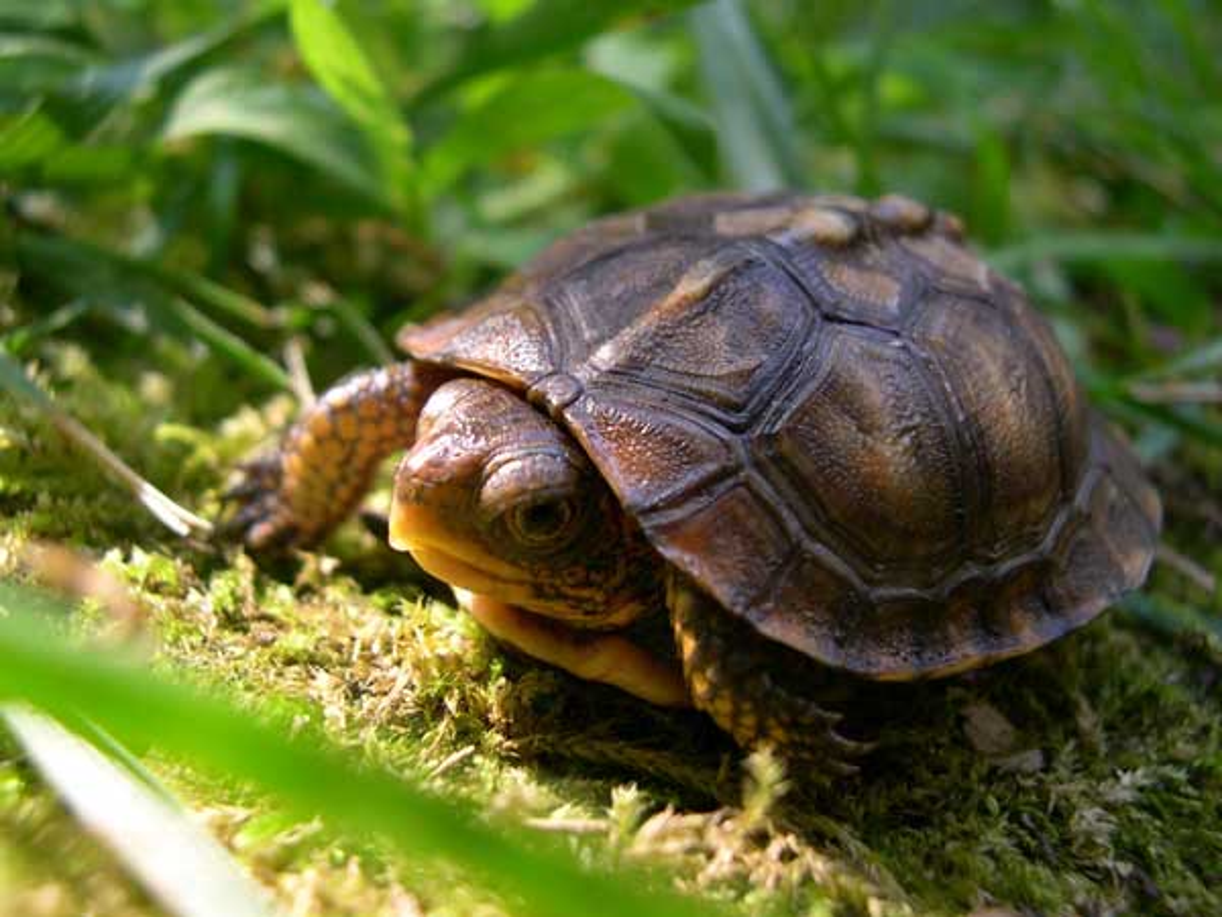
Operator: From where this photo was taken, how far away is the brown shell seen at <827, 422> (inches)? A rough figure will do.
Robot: It's roughly 4 inches from the lens.
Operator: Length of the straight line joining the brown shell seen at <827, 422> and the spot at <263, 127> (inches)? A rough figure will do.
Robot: My estimate is 3 inches.
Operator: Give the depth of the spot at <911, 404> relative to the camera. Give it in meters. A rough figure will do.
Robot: 0.11 meters, roughly.
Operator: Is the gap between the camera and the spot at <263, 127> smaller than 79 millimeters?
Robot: no
